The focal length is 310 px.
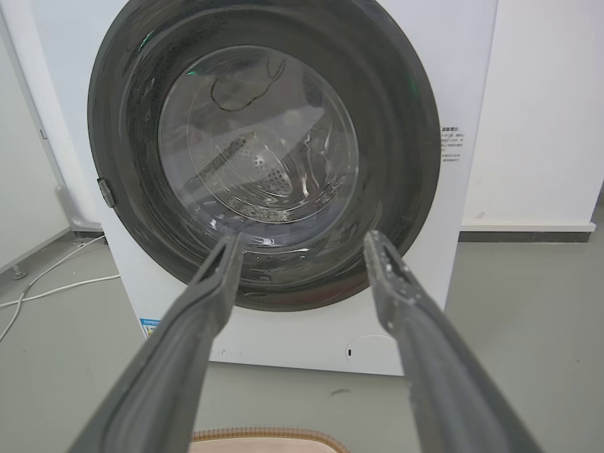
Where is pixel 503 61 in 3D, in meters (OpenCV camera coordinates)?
(0.569, -0.467, 0.855)

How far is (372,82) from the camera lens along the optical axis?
1.185 ft

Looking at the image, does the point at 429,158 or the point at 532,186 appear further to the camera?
the point at 532,186

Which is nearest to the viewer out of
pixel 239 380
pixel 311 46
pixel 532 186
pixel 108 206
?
pixel 311 46

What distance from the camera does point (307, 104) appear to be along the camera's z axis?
0.437m

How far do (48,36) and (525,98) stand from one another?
1.131 metres

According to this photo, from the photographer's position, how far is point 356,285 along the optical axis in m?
0.498

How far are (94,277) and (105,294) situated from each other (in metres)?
0.139

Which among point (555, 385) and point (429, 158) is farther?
point (555, 385)

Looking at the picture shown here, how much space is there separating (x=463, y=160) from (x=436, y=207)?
76 millimetres

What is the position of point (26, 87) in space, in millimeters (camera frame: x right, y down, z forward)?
(-1032, -519, 1092)

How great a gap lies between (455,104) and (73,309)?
3.865ft

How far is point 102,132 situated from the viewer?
44.9 centimetres

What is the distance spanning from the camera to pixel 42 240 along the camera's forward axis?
3.971 feet

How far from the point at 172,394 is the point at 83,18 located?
54.4 centimetres

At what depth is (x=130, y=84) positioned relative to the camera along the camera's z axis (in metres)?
0.417

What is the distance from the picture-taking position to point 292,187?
521 mm

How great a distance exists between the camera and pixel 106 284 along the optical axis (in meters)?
1.089

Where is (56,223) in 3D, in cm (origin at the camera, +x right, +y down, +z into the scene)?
(-103.8, -1.5, 126.6)

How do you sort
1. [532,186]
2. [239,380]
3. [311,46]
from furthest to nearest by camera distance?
1. [532,186]
2. [239,380]
3. [311,46]

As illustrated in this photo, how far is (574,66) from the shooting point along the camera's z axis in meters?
0.836

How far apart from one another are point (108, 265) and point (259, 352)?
2.774ft

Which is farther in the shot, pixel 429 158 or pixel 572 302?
pixel 572 302
